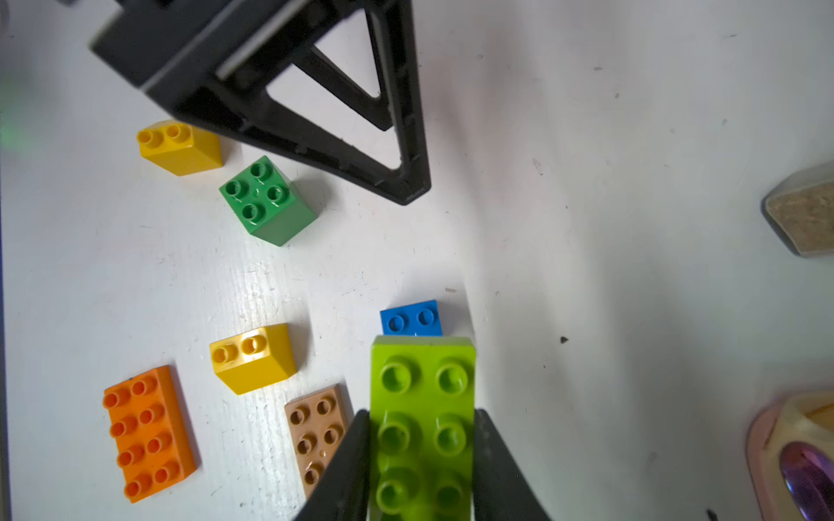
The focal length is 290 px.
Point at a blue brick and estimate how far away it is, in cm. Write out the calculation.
Location: (412, 317)
Edges: (382, 327), (439, 317)
Apparent size = √((439 − 382)² + (327 − 317)²) = 58 px
Physical size ≈ 3.3 cm
Distance = focal length × physical size / apparent size = 290 × 3.3 / 58 = 16.5 cm
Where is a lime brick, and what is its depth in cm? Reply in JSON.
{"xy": [421, 374], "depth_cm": 8.2}
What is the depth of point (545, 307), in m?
0.200
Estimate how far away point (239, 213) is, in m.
0.163
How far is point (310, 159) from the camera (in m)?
0.096
